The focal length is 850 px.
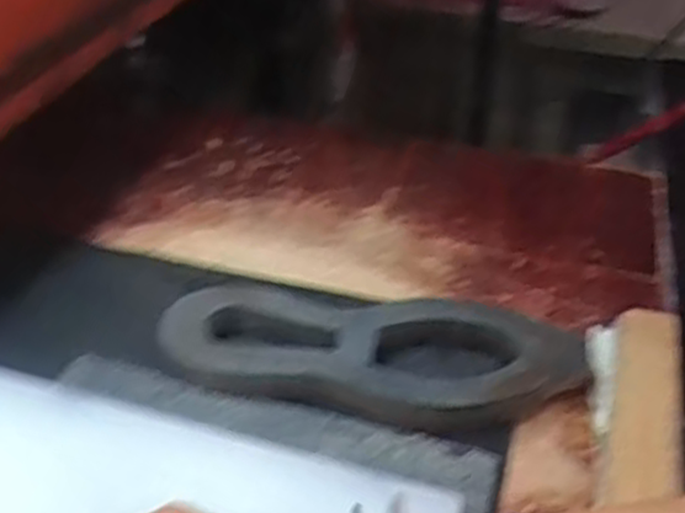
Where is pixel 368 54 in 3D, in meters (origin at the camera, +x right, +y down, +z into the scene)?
(0.043, -0.326, 1.367)

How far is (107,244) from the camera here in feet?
2.075

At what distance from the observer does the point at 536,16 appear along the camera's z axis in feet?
5.546

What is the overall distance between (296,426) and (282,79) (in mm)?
658

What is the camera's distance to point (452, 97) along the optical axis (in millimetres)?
1420

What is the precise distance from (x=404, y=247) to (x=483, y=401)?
191 millimetres

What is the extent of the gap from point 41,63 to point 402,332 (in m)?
0.312

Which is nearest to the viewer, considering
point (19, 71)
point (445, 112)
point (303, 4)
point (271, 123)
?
point (19, 71)

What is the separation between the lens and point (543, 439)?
0.488 m

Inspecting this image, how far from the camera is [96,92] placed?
2.909 feet

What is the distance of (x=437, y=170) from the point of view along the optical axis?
721 mm

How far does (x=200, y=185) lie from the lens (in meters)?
0.706

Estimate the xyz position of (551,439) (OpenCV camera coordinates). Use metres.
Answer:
(0.120, 0.105, 0.489)

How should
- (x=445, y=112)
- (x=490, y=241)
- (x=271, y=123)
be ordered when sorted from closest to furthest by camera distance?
1. (x=490, y=241)
2. (x=271, y=123)
3. (x=445, y=112)

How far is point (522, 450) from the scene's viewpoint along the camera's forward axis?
0.483 meters

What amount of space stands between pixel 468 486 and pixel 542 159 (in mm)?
364

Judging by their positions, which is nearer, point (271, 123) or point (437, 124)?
point (271, 123)

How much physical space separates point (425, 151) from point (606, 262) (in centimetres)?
19.5

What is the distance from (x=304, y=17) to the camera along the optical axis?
3.342ft

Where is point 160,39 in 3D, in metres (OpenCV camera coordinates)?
(-0.200, -0.239, 0.936)

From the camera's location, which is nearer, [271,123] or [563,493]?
[563,493]

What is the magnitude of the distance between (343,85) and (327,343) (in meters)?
0.675

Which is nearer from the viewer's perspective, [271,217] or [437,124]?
[271,217]
